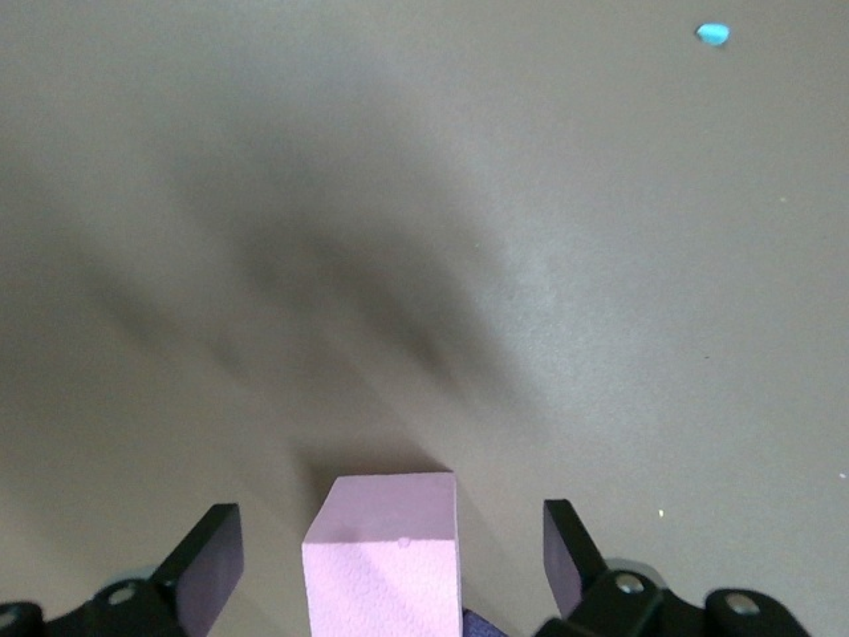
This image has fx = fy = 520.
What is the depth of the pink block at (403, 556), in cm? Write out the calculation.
Physical size ~ 6.0 cm
Endpoints: (303, 560), (458, 554)
Size in pixels = sqrt((458 - 303)**2 + (560 - 554)**2) = 155 px
Depth = focal length * physical size / size in pixels = 520 * 6.0 / 155 = 20.1 cm
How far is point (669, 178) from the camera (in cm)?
23.1
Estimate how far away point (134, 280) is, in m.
0.24
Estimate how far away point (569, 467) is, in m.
0.25
